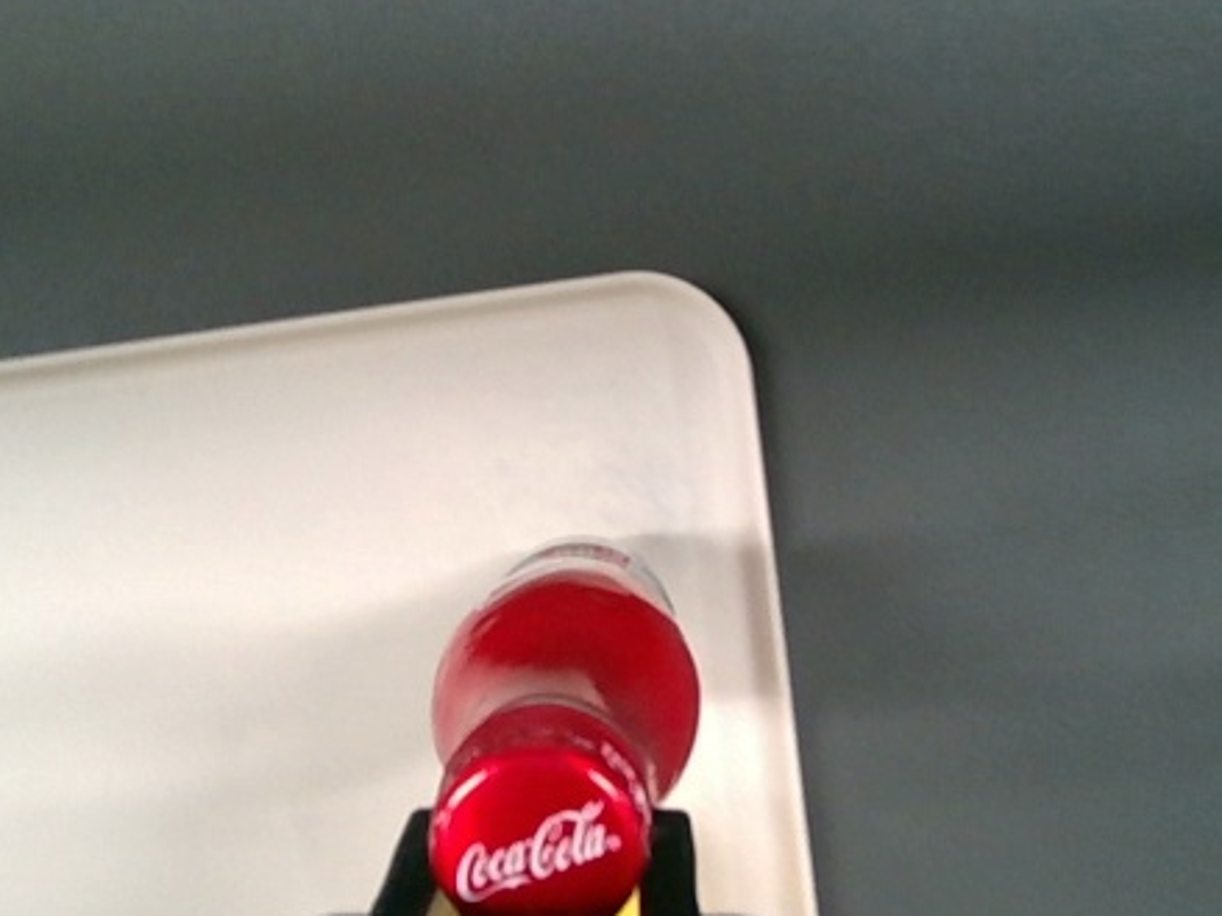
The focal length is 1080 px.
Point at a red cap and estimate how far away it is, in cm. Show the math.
Position in the image: (544, 808)
Opposite edges: (432, 824), (649, 824)
Size in the image = 649 - 432 = 217 px
Real size ≈ 2.6 cm
Distance = focal length × real size / size in the image = 1080 × 2.6 / 217 = 12.9 cm
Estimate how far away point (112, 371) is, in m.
0.34
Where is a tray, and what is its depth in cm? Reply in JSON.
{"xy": [73, 633], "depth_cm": 35.1}
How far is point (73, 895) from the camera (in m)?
0.36
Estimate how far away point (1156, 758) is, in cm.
34.2
